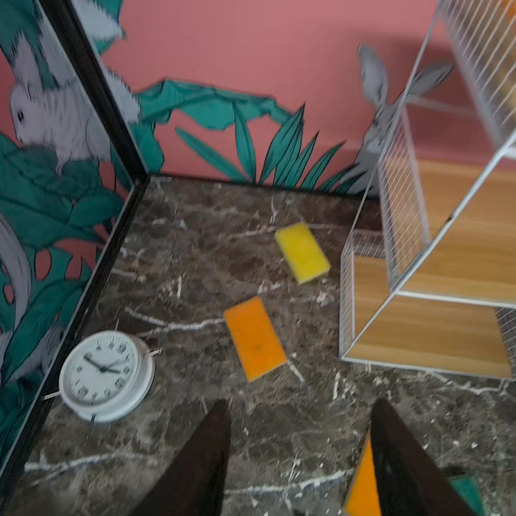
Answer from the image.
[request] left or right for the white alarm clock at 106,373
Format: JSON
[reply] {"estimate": "left"}
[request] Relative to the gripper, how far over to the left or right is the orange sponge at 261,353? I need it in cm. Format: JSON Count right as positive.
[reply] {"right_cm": -6.0}
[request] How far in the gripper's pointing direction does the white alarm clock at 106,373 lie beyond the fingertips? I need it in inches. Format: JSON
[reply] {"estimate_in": 9.1}
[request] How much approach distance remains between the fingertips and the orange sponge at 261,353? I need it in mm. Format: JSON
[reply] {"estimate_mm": 284}
